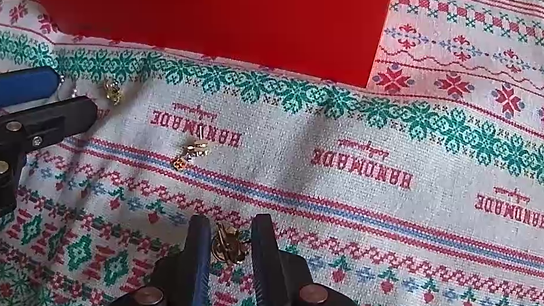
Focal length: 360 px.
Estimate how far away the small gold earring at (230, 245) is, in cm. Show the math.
Real size ≈ 1.4 cm
Edges: (229, 264), (232, 227)
Apparent size = √((232 − 229)² + (264 − 227)²) = 37 px
Distance from the camera = focal length × real size / apparent size = 360 × 1.4 / 37 = 13.6 cm
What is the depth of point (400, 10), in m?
0.166
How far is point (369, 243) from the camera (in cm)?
12.2
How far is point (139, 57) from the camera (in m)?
0.170
